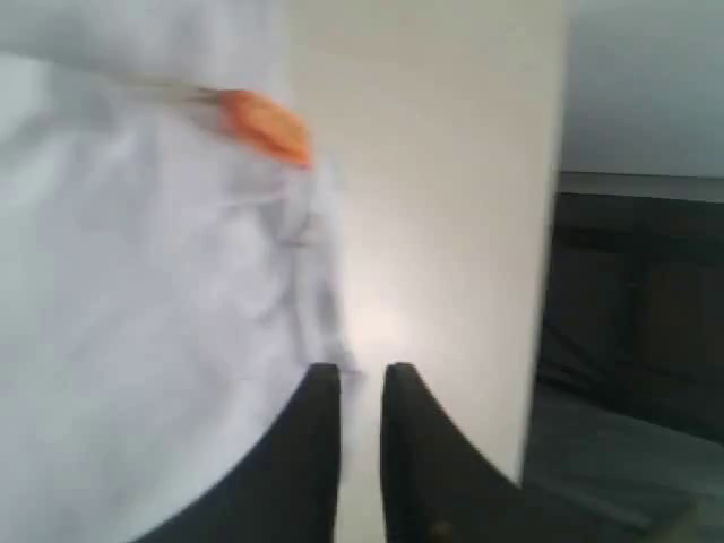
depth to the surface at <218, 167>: 21.1 cm
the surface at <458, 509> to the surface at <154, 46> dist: 17.6 cm
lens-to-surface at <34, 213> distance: 16.3 cm
